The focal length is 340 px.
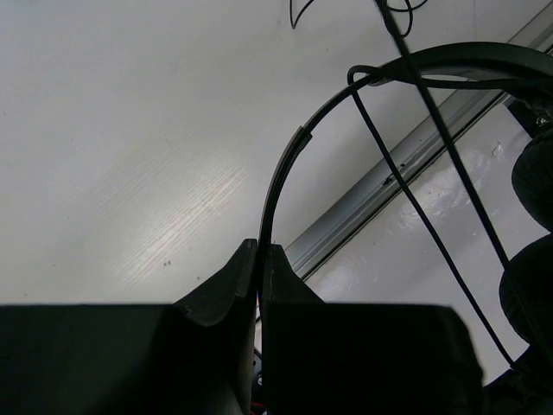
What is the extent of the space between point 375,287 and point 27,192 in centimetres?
42.1

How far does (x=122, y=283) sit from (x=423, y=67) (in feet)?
1.288

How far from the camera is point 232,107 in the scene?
1.275ft

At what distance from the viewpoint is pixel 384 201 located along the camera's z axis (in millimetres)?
402

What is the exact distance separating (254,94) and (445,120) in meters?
0.226

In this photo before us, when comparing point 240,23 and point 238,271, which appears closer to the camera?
point 238,271

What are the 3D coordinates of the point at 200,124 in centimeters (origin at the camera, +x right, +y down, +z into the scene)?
(-8.8, -9.8, 38.9)

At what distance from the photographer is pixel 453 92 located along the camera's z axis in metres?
0.392

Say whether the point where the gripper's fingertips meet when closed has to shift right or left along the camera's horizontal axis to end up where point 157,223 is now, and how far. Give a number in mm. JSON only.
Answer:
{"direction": "left", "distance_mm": 133}

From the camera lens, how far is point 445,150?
0.394 metres

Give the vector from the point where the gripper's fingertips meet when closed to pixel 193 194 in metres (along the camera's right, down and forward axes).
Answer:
(-0.091, -0.036, 0.245)

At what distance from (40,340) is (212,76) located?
39.3cm

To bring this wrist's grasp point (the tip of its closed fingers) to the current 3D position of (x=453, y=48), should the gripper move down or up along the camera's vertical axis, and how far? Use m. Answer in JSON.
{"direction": "up", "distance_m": 0.070}

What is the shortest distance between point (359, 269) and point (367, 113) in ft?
0.596

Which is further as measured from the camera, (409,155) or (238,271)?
(409,155)

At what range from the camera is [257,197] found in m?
0.397

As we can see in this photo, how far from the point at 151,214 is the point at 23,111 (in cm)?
18.5

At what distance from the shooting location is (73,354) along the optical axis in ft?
0.103

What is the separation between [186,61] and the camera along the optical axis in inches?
15.09

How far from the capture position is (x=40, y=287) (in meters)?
0.397

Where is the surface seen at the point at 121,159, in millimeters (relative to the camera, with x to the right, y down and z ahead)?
(-179, -59, 389)

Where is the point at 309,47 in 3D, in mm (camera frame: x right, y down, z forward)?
(38, -187, 386)

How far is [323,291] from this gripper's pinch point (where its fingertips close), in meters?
0.272

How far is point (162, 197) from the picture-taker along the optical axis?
15.50 inches

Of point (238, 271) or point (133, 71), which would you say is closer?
point (238, 271)
